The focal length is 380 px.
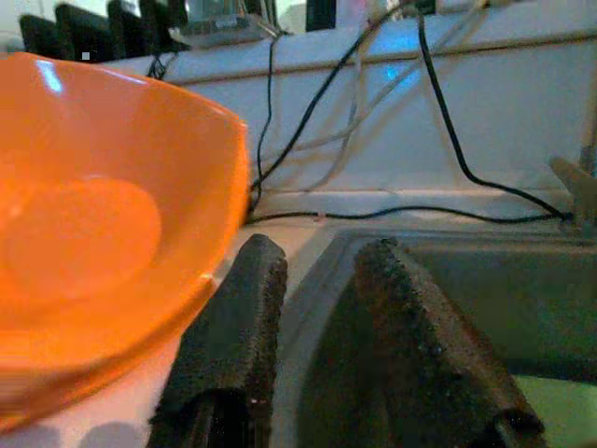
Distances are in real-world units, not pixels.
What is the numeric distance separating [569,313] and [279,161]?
13.50 inches

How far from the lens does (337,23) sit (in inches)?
19.26

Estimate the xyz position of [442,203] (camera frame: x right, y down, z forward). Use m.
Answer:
(0.178, -0.021, 0.459)

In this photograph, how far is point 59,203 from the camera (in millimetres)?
244

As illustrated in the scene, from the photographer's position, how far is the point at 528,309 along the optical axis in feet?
1.242

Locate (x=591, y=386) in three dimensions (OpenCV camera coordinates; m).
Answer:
(0.284, 0.160, 0.361)

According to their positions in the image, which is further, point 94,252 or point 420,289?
point 94,252

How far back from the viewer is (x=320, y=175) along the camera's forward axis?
507 millimetres

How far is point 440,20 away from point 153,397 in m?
0.429

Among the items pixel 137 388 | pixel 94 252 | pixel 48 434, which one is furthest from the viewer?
pixel 94 252

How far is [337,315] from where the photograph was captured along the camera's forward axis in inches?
11.17

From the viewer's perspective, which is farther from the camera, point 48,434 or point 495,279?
point 495,279

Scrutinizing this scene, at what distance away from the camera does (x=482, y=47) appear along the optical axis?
404mm

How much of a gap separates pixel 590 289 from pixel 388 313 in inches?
15.36

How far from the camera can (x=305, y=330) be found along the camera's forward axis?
0.788ft

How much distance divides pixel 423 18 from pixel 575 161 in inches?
9.16

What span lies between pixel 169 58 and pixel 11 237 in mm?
372

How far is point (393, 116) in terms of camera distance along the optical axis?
1.487 feet

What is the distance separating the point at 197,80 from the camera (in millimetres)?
518

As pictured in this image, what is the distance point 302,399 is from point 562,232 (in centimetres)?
35.0

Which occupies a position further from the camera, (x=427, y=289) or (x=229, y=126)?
(x=229, y=126)

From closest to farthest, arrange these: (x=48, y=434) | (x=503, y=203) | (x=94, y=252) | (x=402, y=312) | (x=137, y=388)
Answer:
(x=402, y=312) → (x=48, y=434) → (x=137, y=388) → (x=94, y=252) → (x=503, y=203)

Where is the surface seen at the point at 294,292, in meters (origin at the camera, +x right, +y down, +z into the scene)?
(-0.003, 0.057, 0.299)
